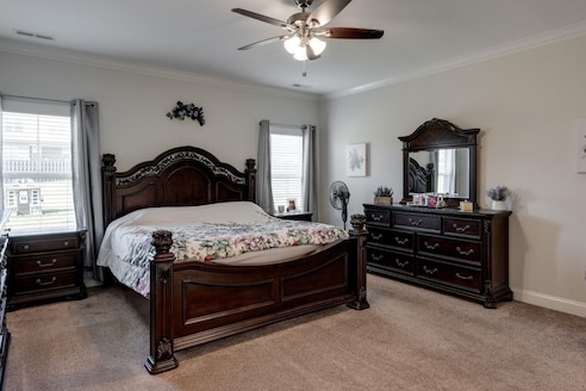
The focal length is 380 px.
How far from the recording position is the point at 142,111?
463cm

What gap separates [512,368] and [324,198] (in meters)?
4.05

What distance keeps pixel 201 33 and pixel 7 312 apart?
10.4 feet

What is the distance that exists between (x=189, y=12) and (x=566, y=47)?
3444mm

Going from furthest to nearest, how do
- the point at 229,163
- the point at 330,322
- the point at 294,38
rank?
the point at 229,163 > the point at 330,322 > the point at 294,38

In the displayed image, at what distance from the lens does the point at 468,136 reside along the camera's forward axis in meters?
4.26

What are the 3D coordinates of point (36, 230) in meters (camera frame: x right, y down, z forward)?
(-2.74, 0.37, 3.98)

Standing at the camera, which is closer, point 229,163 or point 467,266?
point 467,266

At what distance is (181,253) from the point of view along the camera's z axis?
2.75 m

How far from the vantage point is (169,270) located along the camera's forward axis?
2.58 meters

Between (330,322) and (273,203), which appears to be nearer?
(330,322)

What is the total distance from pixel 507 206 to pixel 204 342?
129 inches

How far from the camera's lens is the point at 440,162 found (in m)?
4.59

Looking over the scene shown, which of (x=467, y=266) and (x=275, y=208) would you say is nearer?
(x=467, y=266)

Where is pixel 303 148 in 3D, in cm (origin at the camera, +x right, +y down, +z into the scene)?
(16, -78, 616)

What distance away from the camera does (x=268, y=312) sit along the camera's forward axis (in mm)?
3145

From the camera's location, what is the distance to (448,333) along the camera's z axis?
316 centimetres

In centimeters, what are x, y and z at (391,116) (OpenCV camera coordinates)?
(135, -110, 517)

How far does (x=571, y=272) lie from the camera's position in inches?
142

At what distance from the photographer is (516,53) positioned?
12.6 feet

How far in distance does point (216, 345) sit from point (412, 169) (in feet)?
10.7

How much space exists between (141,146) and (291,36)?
8.81 ft

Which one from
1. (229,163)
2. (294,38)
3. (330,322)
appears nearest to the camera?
(294,38)
